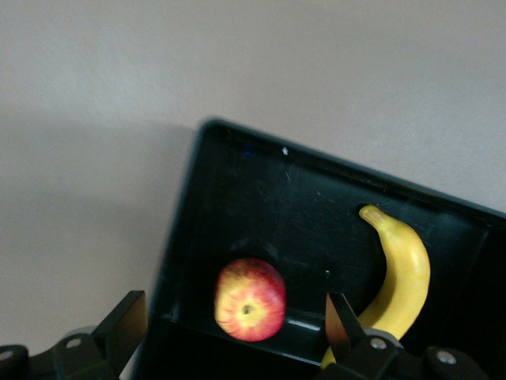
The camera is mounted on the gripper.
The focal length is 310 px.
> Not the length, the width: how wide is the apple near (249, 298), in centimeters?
6.5
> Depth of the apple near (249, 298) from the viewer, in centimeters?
27.0
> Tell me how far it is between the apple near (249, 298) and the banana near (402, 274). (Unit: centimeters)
14.7
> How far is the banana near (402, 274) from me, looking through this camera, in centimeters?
29.1
